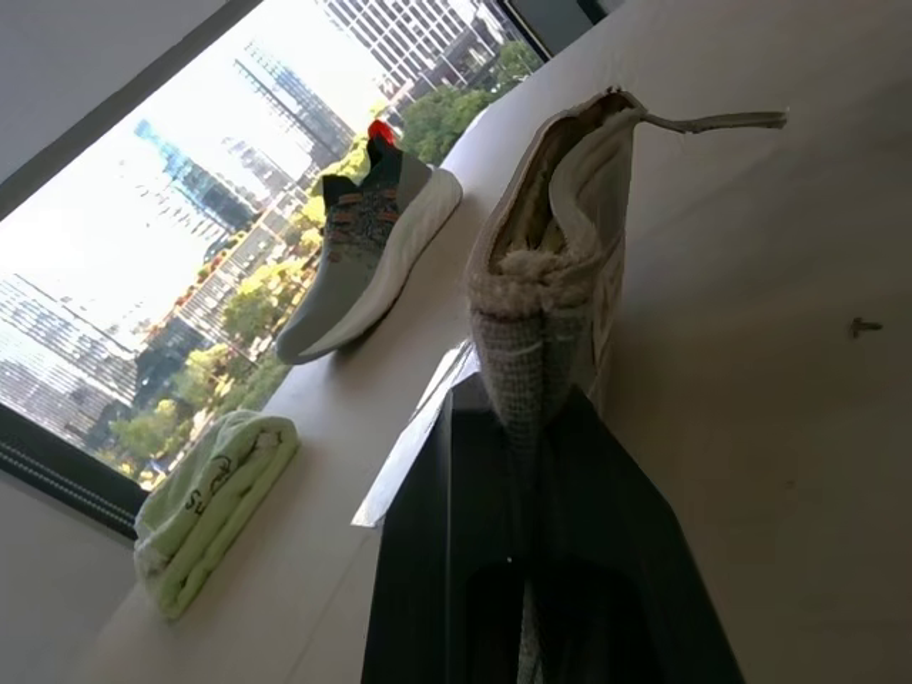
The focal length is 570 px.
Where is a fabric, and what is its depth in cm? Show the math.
Pixel: (191, 519)
Endpoints: (144, 587), (262, 416)
Span in the image = sqrt((262 - 144)**2 + (587 - 416)**2) = 208 px
True span ~ 13.7 cm
Depth = focal length * true span / span in the image = 570 * 13.7 / 208 = 37.5 cm
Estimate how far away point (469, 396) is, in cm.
7.6
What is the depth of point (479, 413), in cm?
7.2
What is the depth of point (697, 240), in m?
0.22
